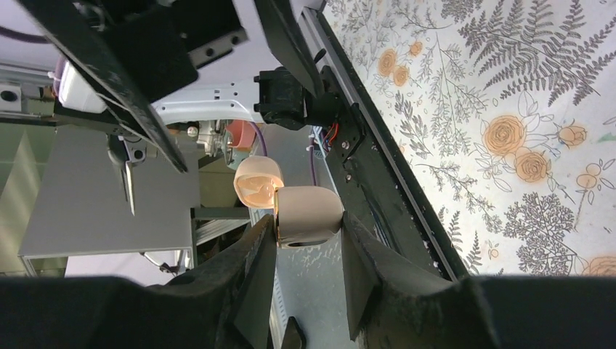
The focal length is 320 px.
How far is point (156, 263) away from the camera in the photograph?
2.285 m

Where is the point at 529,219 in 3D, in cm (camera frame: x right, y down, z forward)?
(19.9, 3.8, 28.3)

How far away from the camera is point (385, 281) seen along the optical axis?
0.069 meters

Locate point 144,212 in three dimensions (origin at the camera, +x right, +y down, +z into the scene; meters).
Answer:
(-1.145, 0.238, 2.154)

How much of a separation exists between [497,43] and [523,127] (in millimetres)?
94

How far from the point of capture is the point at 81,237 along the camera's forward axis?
6.352 ft

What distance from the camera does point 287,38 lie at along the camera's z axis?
17.4 cm

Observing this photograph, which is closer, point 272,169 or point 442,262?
point 272,169

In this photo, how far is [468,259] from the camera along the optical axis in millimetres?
335

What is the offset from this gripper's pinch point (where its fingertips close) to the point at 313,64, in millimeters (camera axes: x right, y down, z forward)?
(2, -82, 27)

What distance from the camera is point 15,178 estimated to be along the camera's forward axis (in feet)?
10.199

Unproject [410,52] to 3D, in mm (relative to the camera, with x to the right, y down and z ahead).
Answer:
(134, -170, 423)

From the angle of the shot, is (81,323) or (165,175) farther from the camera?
(165,175)

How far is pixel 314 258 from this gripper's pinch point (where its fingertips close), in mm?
496

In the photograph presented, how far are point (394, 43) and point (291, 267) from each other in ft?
1.674

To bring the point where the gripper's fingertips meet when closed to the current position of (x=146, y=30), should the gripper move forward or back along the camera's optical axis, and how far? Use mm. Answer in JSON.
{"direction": "forward", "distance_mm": 37}

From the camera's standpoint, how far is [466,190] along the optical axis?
34.0 cm

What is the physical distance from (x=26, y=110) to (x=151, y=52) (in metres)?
0.736

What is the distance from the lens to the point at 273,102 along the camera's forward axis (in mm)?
488

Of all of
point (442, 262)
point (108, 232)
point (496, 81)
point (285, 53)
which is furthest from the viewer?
point (108, 232)

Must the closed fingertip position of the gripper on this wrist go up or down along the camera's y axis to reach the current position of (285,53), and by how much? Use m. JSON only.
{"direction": "up", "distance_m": 0.092}

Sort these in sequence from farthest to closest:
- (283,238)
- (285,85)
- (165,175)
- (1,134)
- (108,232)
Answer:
(1,134)
(165,175)
(108,232)
(285,85)
(283,238)

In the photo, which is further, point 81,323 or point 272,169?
point 272,169

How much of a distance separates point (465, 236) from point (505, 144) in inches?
4.11

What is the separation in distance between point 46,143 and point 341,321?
153.84 inches

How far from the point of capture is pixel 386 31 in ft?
1.533

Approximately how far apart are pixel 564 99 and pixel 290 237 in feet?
0.901
